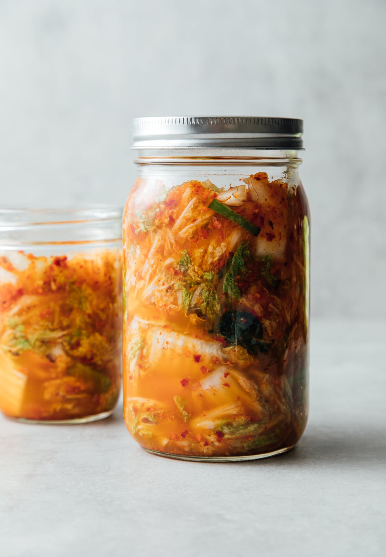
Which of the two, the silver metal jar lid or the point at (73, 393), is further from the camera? The point at (73, 393).
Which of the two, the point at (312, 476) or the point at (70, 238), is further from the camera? The point at (70, 238).
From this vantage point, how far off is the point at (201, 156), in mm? 564 mm.
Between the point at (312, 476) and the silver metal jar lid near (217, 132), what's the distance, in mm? 190 mm.
